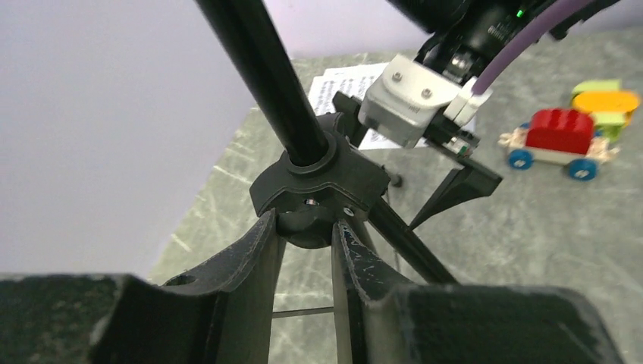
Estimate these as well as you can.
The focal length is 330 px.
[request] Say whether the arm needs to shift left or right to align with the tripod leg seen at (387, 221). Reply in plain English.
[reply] From what I can see, right.
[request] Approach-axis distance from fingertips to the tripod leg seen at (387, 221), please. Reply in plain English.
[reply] Looks like 0.5 cm.
